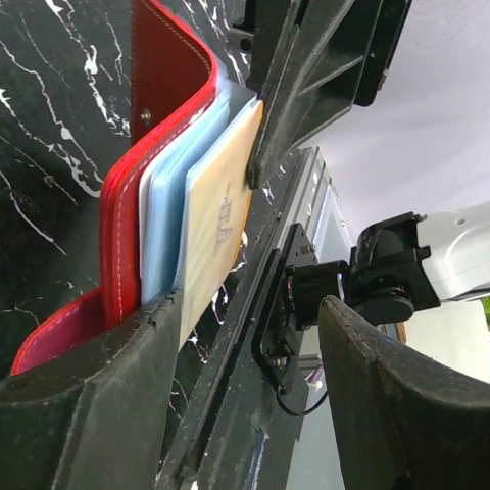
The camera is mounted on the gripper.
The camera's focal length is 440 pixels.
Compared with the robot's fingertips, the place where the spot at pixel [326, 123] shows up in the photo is higher.
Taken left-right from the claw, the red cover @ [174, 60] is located 2.7cm left.
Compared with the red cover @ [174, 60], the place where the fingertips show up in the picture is lower.
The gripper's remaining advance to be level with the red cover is 7.5cm.
